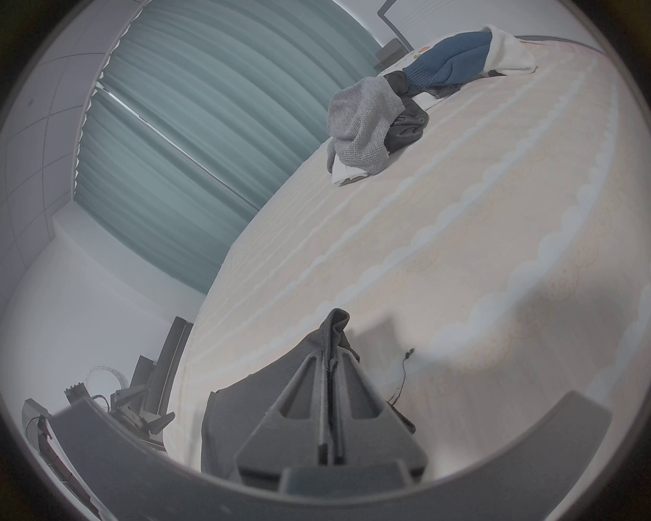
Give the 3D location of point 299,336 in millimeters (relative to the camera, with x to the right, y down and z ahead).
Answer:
(-27, 79, 175)

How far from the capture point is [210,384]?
0.899 feet

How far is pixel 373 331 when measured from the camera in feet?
0.40

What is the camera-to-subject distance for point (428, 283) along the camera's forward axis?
0.11 m

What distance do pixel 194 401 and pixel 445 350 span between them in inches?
20.93

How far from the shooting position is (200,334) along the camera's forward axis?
21.75 inches

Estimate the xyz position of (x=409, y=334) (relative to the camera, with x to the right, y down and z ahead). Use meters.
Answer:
(0.054, 0.048, 0.102)

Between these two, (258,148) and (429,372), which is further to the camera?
(258,148)

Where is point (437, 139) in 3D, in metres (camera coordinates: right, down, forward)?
(0.152, -0.165, 0.184)

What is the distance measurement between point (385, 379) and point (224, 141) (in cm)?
165.8

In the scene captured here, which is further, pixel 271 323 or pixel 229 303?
pixel 229 303

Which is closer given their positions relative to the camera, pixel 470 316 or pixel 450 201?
pixel 470 316

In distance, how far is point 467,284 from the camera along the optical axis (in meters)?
0.09

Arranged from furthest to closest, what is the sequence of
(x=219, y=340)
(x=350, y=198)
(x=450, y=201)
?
1. (x=219, y=340)
2. (x=350, y=198)
3. (x=450, y=201)

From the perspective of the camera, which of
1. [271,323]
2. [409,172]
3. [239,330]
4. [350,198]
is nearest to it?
[409,172]

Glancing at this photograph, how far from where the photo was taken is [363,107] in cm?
20.3

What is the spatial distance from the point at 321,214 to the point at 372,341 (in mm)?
242

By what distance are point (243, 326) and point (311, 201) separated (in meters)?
0.31

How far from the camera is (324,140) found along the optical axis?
1.20 metres

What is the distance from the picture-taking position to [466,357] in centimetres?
7.0

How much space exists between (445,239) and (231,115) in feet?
5.25

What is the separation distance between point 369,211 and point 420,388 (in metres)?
0.18

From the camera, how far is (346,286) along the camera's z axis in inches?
6.58
